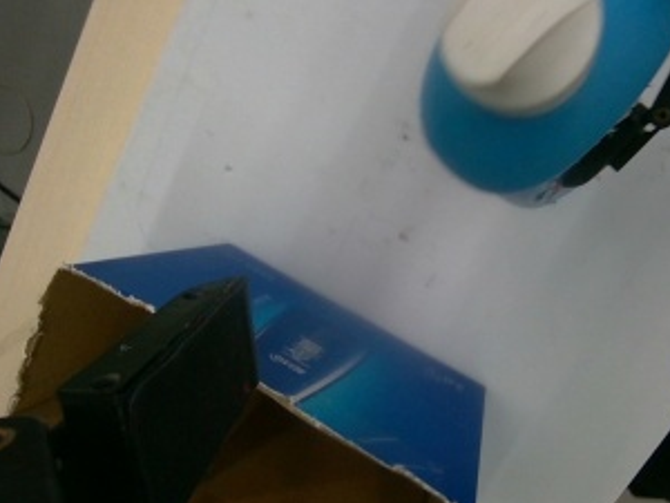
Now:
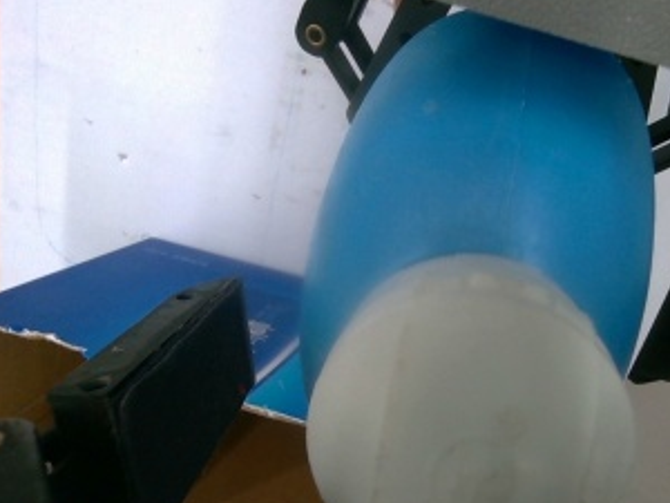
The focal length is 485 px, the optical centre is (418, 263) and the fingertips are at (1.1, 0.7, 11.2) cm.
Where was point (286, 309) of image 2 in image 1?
[339, 336]
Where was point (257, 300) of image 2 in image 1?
[311, 322]
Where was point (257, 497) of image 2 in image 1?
out of view
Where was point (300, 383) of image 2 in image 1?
[347, 406]
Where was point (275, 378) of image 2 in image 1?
[323, 396]
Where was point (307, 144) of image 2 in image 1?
[390, 198]
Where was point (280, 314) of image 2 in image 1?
[332, 339]
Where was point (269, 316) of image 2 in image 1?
[322, 339]
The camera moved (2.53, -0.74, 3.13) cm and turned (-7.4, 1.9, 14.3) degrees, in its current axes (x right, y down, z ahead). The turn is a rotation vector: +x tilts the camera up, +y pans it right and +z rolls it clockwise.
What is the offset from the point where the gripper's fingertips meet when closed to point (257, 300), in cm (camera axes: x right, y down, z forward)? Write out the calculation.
In image 1: (311, 322)
Lens distortion: small
Corrected for the turn = (311, 322) rotated by (7.4, -1.9, -14.3) degrees = (306, 286)
Parallax in x = 306 - 257 = 49 px
Pixels from centre = 306 - 418 = -112 px
Depth = (focal length × move right - pixels from centre × move ahead) / parallax = (485 × 2.53 - (-112) × 3.13) / 49 = (1227.05 - (-350.56)) / 49 = 1577.61 / 49 = 32.2 cm
Right of the camera = (x - centre x) × depth / focal length = (257 - 418) × 32.2 / 485 = -10.7 cm
Down from the camera = (y - centre y) × depth / focal length = (300 - 263) × 32.2 / 485 = 2.5 cm
From the fingertips = (right, down, depth) - fingertips = (-10.7, 2.5, 32.2) - (1.1, 0.7, 11.2) = (-11.8, 1.8, 21.0) cm
If I closed now, would that point be between the fingertips? no
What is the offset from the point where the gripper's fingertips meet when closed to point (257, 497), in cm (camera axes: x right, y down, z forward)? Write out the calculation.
In image 1: out of view, so can't triangulate
Estimated depth ≈ 29.0 cm
Right of the camera = (x - centre x) × depth / focal length = (257 - 418) × 29.0 / 485 = -9.6 cm
Down from the camera = (y - centre y) × depth / focal length = (497 - 263) × 29.0 / 485 = 14.0 cm
From the fingertips = (right, down, depth) - fingertips = (-9.6, 14.0, 29.0) - (1.1, 0.7, 11.2) = (-10.7, 13.3, 17.8) cm
If I closed now, would that point be between the fingertips? no
